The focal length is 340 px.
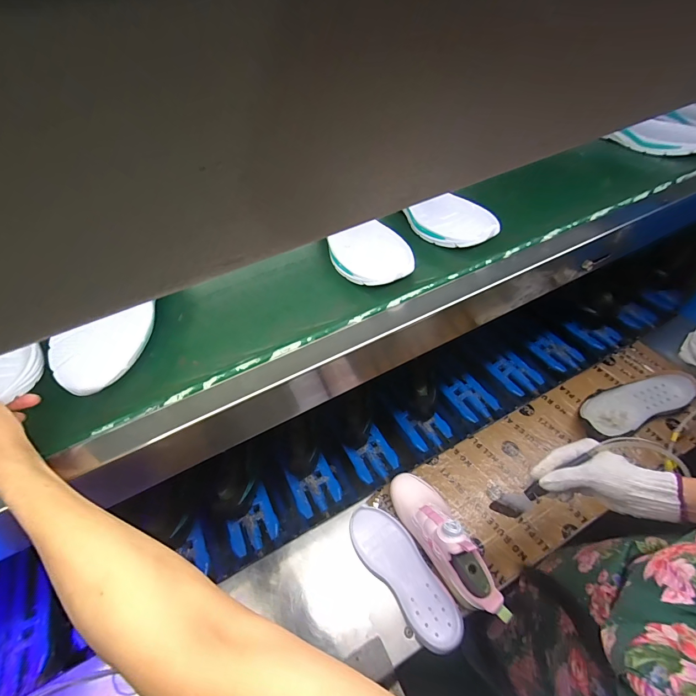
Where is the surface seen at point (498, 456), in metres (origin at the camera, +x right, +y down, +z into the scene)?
(0.302, 0.220, 0.687)

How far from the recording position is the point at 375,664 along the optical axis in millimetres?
505

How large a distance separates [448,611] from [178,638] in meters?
0.47

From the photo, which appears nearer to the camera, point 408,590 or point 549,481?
point 549,481

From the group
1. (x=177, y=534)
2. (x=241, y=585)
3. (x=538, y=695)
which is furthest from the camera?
(x=177, y=534)

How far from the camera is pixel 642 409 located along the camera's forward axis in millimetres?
703

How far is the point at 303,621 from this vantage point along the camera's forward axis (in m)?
0.55

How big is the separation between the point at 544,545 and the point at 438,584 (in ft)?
0.66

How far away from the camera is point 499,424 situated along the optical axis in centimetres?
73.4

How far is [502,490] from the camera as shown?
25.59 inches

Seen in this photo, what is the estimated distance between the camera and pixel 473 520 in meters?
0.62

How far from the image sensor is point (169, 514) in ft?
2.11

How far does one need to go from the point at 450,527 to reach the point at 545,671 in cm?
19.4

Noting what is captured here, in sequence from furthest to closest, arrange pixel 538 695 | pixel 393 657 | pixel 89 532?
pixel 393 657 > pixel 538 695 > pixel 89 532

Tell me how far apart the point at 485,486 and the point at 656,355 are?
526mm

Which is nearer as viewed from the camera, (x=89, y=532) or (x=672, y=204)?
(x=89, y=532)

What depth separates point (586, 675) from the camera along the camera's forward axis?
0.36 meters

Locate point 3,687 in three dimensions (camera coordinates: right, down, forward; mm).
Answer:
(-556, 550, 550)

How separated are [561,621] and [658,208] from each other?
0.61 m

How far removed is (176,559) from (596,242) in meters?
0.65

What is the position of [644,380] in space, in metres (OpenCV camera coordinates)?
(0.636, 0.072, 0.736)

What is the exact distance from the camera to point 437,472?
2.242 feet

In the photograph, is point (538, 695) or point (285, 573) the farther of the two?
point (285, 573)
